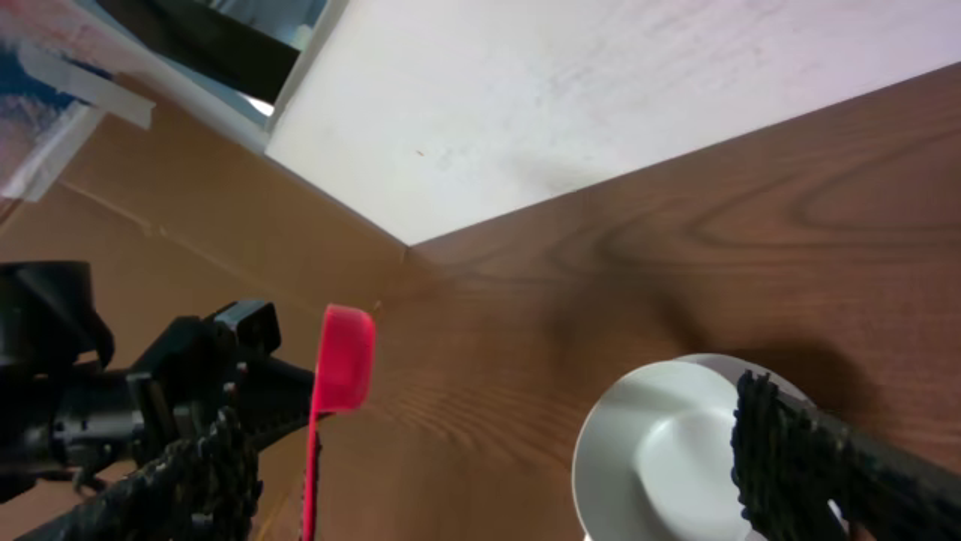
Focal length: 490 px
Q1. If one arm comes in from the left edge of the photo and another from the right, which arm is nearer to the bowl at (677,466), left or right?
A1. right

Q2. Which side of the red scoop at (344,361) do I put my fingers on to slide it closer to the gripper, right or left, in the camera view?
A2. left

